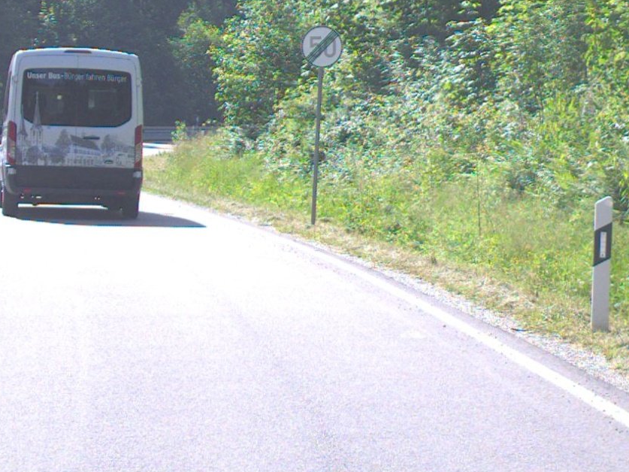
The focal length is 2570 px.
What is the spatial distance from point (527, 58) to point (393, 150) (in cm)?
468

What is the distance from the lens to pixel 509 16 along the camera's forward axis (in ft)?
139

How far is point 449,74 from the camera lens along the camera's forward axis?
4687 cm

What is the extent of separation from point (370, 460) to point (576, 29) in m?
25.8

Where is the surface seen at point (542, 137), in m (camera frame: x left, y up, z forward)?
(-3.23, 1.38, 36.44)

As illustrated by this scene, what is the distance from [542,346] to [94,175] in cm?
1928

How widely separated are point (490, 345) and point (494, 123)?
2275cm

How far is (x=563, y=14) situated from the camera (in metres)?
40.3

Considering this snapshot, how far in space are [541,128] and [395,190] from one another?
4242mm

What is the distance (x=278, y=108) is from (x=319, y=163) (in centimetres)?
1684

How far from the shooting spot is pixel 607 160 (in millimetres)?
27363

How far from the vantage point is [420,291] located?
22.3 meters

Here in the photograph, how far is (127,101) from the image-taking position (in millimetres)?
36325

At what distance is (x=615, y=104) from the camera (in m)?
32.7

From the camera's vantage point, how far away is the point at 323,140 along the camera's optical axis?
57232 mm

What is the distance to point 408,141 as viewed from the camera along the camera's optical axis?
152ft

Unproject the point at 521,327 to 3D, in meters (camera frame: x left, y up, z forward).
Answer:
(-1.50, -0.66, 18.75)

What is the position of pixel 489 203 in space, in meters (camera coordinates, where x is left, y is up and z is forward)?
(-2.32, 0.43, 34.16)
